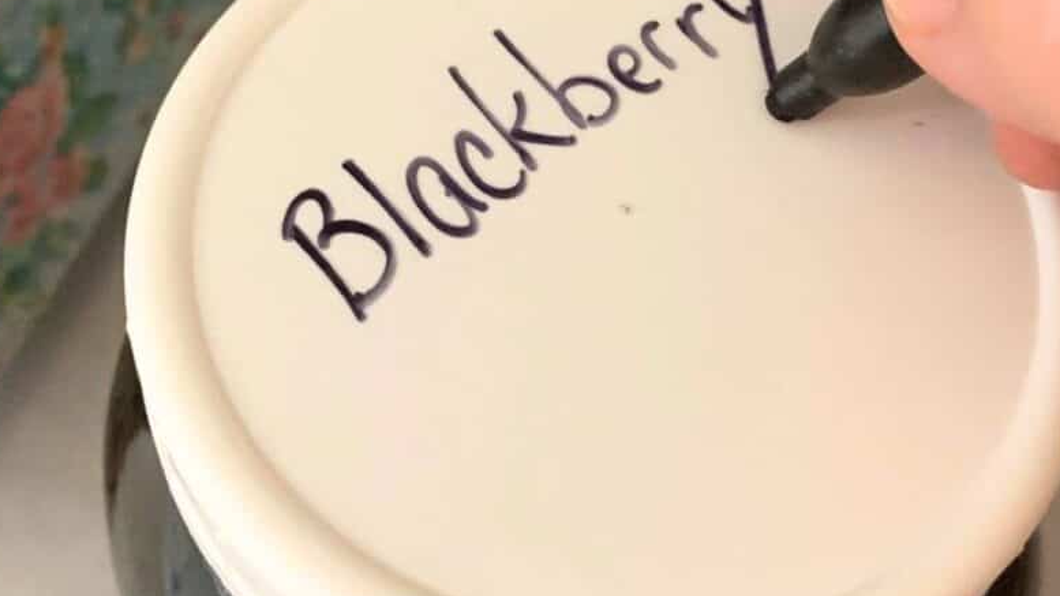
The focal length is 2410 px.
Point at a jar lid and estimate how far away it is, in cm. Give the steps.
Location: (594, 328)
Edge pixels: (182, 77), (999, 572)
Apparent span = sqrt((999 - 182)^2 + (572 - 77)^2) = 955 px
Real span: about 7.2 cm
Depth = focal length * real span / apparent span = 2410 * 7.2 / 955 = 18.2 cm
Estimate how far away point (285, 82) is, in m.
0.191
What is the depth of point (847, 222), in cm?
18.9
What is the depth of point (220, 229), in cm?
18.4
